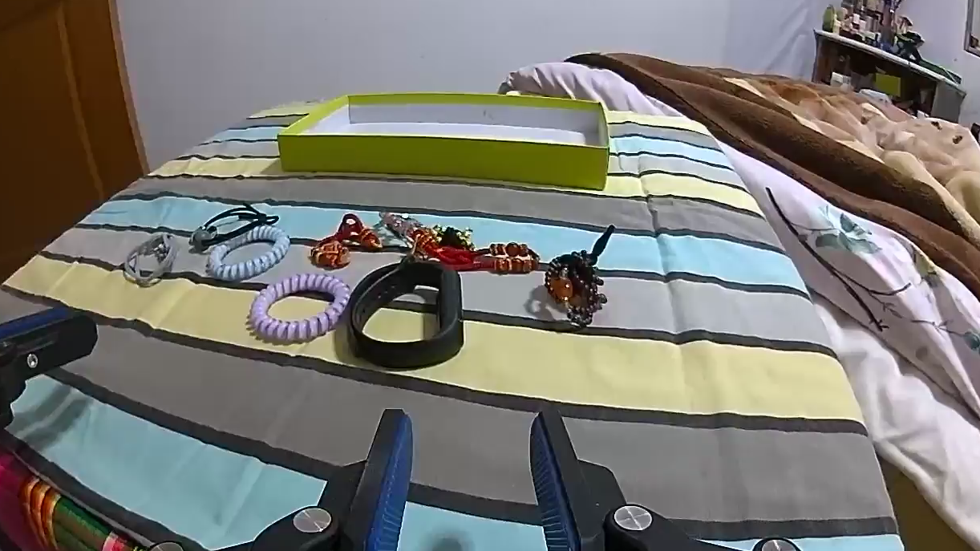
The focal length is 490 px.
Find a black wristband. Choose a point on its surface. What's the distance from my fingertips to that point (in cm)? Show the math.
Where the fingertips would meet: at (471, 437), depth ≈ 12.9 cm
Black wristband: at (383, 286), depth ≈ 24.6 cm
Ahead = object depth - fingertip depth = 24.6 - 12.9 = 11.7 cm
Right of the fingertips ≈ -4.3 cm
Down from the fingertips ≈ -4.4 cm
Distance = sqrt(ahead^2 + right^2 + down^2) = sqrt(11.7^2 + (-4.3)^2 + (-4.4)^2) = 13.2 cm
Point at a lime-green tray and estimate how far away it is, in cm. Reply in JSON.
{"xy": [575, 127], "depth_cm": 47.8}
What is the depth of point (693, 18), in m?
1.51
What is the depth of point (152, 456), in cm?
16.6
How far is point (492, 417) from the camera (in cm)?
19.0
